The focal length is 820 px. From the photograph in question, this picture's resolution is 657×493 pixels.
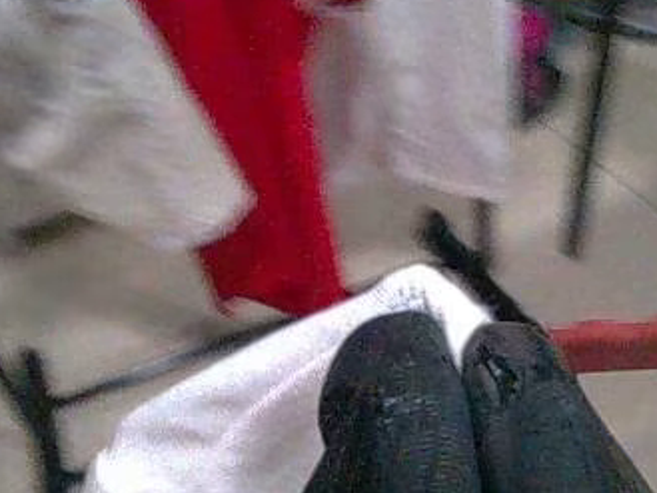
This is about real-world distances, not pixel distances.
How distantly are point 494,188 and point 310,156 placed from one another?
0.773ft

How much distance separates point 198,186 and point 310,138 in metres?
0.122

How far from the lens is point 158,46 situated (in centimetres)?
71.3

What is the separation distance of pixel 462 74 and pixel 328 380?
32.10 inches

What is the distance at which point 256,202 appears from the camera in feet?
2.867

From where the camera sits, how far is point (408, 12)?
0.847 m

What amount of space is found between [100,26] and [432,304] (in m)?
0.622

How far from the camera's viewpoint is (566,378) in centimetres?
7.7

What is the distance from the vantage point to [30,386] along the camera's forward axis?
110.0cm

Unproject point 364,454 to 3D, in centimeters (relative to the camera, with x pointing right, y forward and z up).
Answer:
(0.3, 6.6, -1.7)

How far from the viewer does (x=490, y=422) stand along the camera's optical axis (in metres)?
0.071

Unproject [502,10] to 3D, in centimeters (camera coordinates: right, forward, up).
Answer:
(17.2, 80.9, 23.3)

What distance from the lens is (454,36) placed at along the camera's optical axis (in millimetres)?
845

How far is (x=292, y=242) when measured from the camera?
89.7 cm

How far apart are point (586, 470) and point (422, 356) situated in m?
0.021

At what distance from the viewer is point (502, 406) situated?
73mm

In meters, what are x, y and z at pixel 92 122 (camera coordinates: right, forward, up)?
(-0.203, 0.727, 0.106)
